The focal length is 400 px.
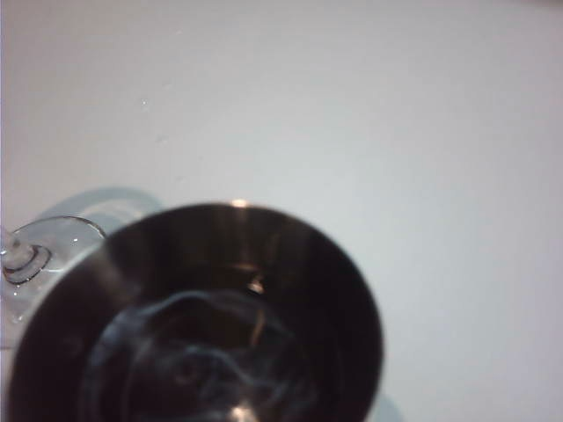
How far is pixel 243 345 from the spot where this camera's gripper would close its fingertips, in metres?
0.075

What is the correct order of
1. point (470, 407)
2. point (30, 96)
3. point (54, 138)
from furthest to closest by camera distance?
point (30, 96), point (54, 138), point (470, 407)

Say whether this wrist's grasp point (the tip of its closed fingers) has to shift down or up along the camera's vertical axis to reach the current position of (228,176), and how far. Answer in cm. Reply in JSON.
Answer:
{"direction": "up", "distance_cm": 5.8}

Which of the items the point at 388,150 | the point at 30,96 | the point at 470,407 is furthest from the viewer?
the point at 30,96

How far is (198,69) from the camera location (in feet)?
1.056

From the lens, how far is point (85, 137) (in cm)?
27.7

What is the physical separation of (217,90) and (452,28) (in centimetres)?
20.3

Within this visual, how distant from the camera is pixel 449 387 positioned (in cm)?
16.3

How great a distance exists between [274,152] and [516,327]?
161 mm

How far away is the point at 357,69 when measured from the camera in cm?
30.7

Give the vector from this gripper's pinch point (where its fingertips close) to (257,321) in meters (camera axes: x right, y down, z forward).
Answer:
(-0.004, 0.011, 0.078)

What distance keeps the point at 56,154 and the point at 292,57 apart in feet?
0.618

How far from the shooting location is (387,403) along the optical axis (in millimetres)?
160

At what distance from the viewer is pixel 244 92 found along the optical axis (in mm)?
298

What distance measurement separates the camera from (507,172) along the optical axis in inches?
9.15

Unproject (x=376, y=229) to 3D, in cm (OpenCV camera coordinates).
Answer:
(4.8, 1.1, 21.3)

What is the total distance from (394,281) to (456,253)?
3.6 cm

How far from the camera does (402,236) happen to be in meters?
0.210

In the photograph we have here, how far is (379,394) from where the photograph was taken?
16.3 cm

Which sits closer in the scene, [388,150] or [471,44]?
[388,150]

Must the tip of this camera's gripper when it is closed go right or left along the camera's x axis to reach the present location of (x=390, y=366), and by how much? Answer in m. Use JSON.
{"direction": "right", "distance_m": 0.053}

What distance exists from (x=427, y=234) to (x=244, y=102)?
0.160 m

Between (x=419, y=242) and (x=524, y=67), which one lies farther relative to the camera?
(x=524, y=67)

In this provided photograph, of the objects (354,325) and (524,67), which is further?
(524,67)

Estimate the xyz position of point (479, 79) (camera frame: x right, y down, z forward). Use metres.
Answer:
(0.139, -0.094, 0.289)

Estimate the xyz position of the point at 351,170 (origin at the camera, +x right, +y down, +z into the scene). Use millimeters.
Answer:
(39, -24, 242)

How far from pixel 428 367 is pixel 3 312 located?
19.9 centimetres
